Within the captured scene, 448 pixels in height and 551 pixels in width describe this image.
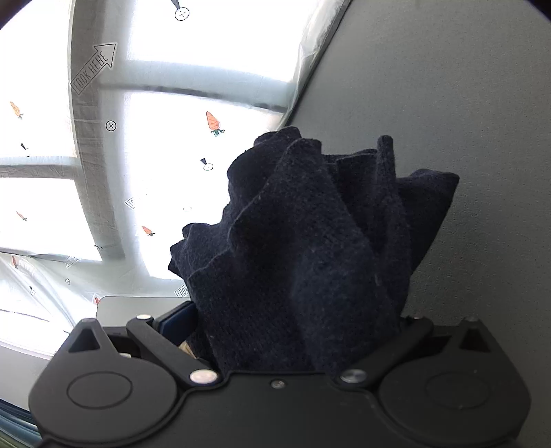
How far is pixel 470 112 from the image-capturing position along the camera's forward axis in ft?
0.525

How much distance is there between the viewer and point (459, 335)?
66 mm

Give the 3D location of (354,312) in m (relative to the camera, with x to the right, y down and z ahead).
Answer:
(0.024, 0.024, 0.078)

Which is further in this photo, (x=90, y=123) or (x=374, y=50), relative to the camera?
(x=90, y=123)

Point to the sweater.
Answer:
(310, 241)

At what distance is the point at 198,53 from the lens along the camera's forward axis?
0.378m

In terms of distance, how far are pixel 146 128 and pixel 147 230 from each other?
0.422 m

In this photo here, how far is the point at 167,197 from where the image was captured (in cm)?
70.5

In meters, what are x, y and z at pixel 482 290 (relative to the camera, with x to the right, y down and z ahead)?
(0.158, 0.040, 0.153)

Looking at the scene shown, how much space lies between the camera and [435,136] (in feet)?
0.661

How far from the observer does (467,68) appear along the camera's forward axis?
15.1 cm

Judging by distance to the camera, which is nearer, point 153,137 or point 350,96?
point 350,96

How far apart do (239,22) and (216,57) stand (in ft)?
0.285

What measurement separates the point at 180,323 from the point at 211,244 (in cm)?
5.4

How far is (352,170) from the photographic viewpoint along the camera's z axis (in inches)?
4.77

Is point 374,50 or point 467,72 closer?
point 467,72

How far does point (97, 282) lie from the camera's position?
0.910 meters

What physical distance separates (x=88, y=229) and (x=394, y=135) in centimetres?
95.5
